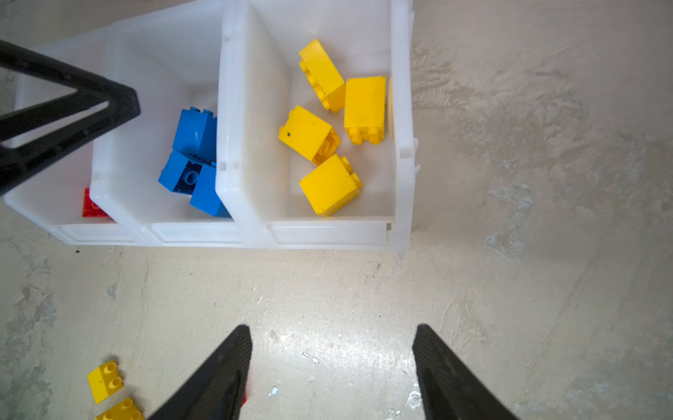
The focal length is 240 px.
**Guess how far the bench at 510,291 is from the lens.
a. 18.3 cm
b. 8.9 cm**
a

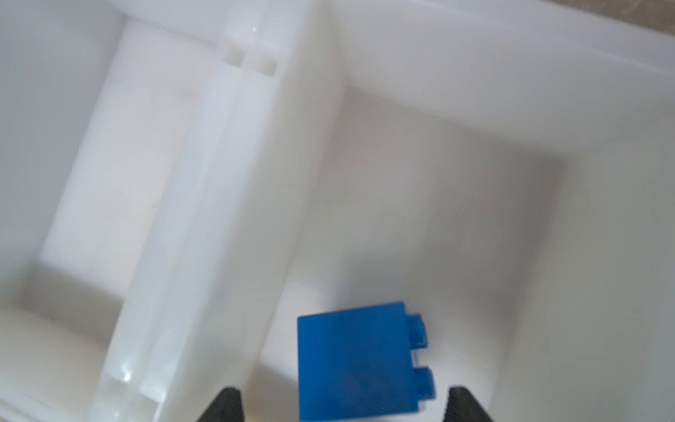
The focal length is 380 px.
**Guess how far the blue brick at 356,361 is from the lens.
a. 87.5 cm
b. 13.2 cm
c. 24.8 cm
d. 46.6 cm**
b

